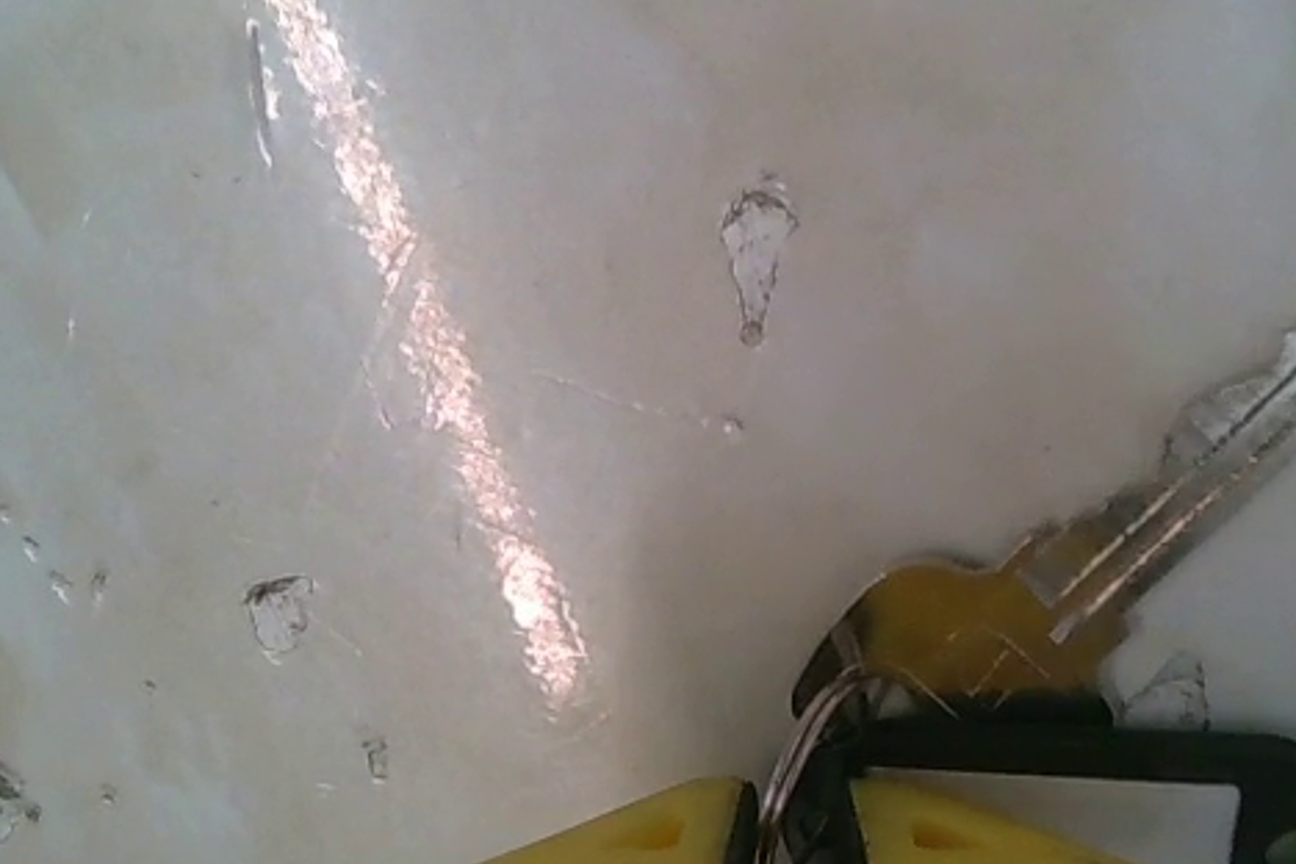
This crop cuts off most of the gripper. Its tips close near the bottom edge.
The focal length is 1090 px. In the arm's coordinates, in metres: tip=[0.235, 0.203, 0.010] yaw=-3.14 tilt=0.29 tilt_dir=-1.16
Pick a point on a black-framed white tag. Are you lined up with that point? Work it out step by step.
Black-framed white tag: pixel (1139, 774)
Going straight down, the gripper lands at: (801, 825)
Error right in the image ~ 0.028 m
Error up in the image ~ 0.007 m
Image right, in the arm's axes = (cos(yaw), sin(yaw)) = (cos(-3.14), sin(-3.14)) = (-1.000, -0.002)
Image up, in the arm's axes = (-sin(yaw), cos(yaw)) = (0.002, -1.000)
Move = error right * image right + error up * image up = 0.028 * (-1.000, -0.002) + 0.007 * (0.002, -1.000) = (-0.028, -0.007) m
New position = tip + move = (0.235, 0.203) + (-0.028, -0.007) = (0.207, 0.196) m
Distance to move = sqrt((-0.028)**2 + (-0.007)**2) = 0.029 m
Lined up (within 0.02 m)? 0.029 >= 0.02, so no
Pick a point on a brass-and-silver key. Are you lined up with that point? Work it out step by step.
Brass-and-silver key: pixel (1125, 535)
Going straight down, the gripper lands at: (801, 825)
Error right in the image ~ 0.026 m
Error up in the image ~ 0.027 m
Image right, in the arm's axes = (cos(yaw), sin(yaw)) = (cos(-3.14), sin(-3.14)) = (-1.000, -0.002)
Image up, in the arm's axes = (-sin(yaw), cos(yaw)) = (0.002, -1.000)
Move = error right * image right + error up * image up = 0.026 * (-1.000, -0.002) + 0.027 * (0.002, -1.000) = (-0.026, -0.027) m
New position = tip + move = (0.235, 0.203) + (-0.026, -0.027) = (0.209, 0.176) m
Distance to move = sqrt((-0.026)**2 + (-0.027)**2) = 0.037 m
Lined up (within 0.02 m)? 0.037 >= 0.02, so no
